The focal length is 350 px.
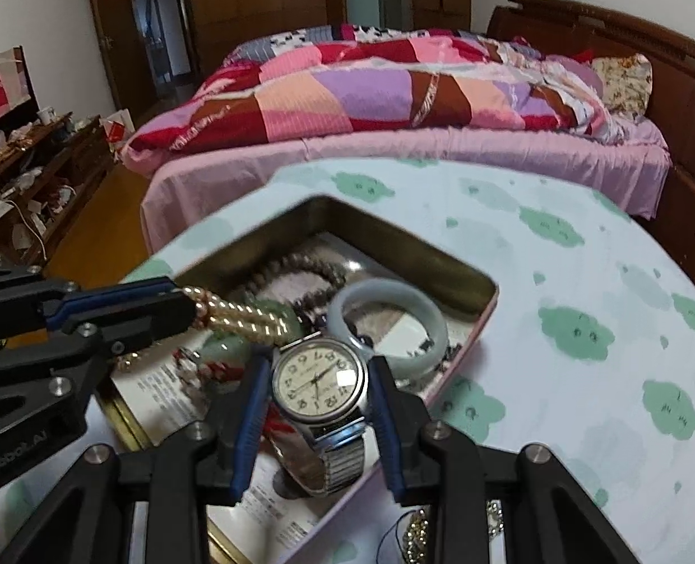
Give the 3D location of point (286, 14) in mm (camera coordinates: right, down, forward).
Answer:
(-473, -2360, 2320)

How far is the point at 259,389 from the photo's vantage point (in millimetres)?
98

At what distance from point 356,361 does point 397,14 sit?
357.7 cm

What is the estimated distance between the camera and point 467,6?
2396 mm

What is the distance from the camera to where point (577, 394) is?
0.173 metres

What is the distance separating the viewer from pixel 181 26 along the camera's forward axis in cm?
324.9

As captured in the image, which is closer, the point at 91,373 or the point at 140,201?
the point at 91,373

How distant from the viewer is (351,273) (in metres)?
0.246

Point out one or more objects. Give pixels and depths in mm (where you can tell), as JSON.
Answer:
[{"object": "round table", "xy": [603, 390]}, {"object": "bed", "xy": [436, 122], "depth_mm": 818}, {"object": "gold chain", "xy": [416, 541]}, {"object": "pale jade bangle", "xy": [389, 315]}, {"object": "wristwatch", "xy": [321, 383], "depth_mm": 113}, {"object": "open metal tin", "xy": [469, 283], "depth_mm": 198}]

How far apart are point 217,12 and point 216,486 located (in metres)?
3.365

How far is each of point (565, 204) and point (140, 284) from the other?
37.6cm

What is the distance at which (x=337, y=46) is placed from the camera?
0.946m

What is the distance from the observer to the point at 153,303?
11.3 cm

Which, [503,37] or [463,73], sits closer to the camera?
[463,73]

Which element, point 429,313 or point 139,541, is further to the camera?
point 429,313

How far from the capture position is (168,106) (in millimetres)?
2921

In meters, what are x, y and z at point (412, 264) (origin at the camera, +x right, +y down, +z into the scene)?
(0.043, -0.012, 0.225)

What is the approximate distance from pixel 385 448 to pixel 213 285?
6.46 inches
